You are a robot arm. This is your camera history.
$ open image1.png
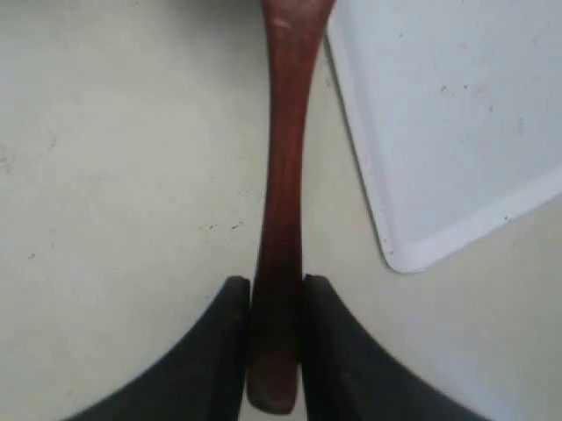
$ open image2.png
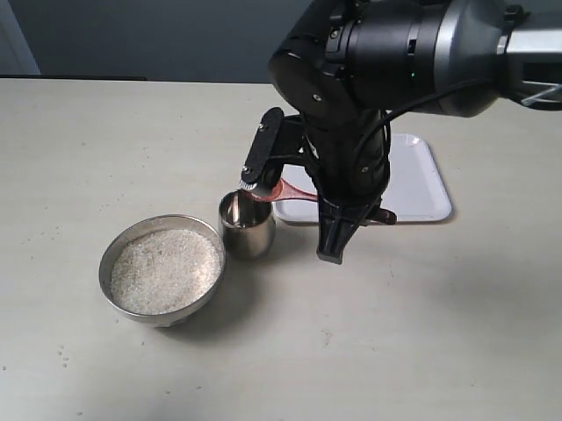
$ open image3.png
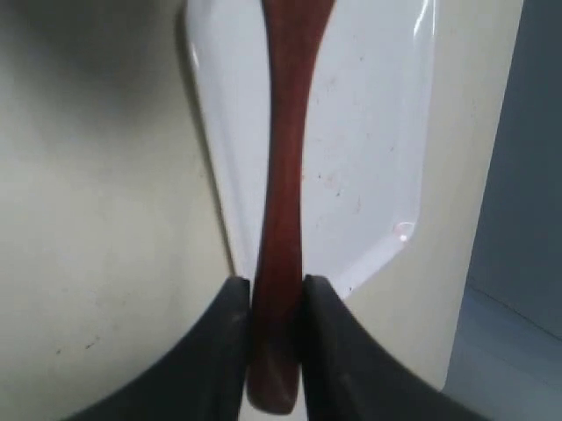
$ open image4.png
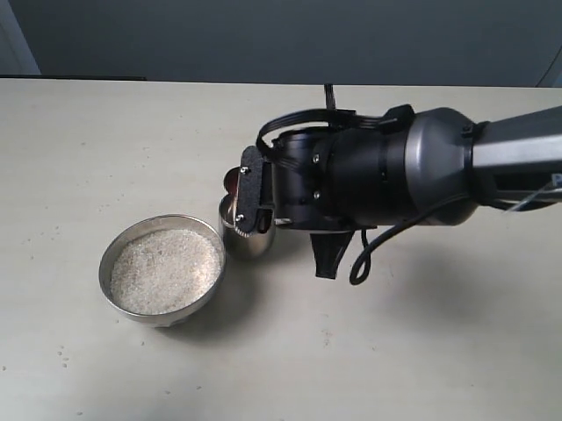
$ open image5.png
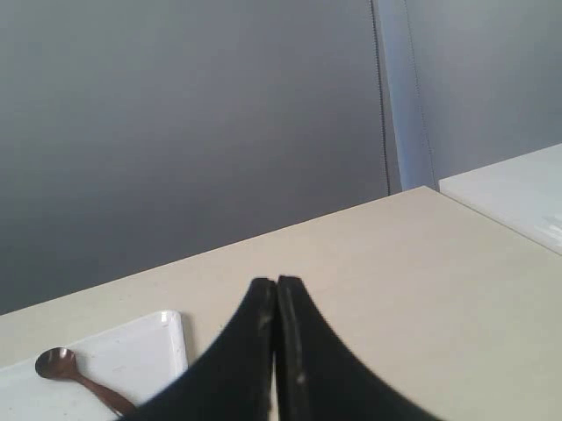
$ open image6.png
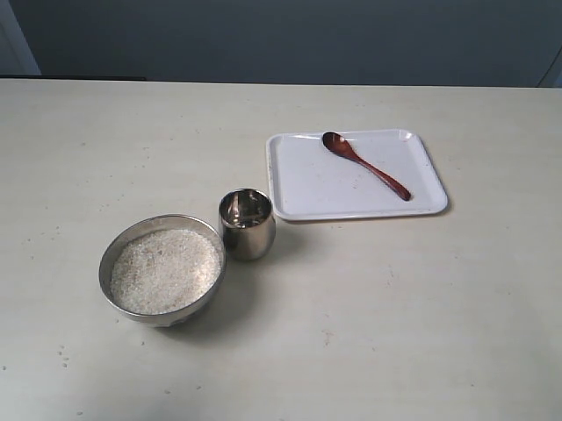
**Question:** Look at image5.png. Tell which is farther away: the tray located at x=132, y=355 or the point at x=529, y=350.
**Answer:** the tray located at x=132, y=355

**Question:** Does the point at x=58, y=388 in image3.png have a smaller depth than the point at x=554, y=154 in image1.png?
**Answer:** yes

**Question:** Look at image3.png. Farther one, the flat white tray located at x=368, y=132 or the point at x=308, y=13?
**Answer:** the flat white tray located at x=368, y=132

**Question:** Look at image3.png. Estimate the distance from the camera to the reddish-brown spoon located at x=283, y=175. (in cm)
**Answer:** 9.9cm

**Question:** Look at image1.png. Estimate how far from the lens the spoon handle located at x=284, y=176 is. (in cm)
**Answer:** 10.4cm

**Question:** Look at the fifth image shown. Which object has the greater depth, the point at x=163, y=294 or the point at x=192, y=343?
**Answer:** the point at x=163, y=294

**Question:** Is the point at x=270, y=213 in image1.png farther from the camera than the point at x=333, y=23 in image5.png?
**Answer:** no

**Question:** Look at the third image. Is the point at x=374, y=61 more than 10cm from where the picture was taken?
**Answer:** yes

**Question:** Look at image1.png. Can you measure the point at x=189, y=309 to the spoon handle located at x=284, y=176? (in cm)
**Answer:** 18.9cm

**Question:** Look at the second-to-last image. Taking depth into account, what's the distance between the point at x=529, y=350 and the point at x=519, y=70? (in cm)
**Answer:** 55.2cm

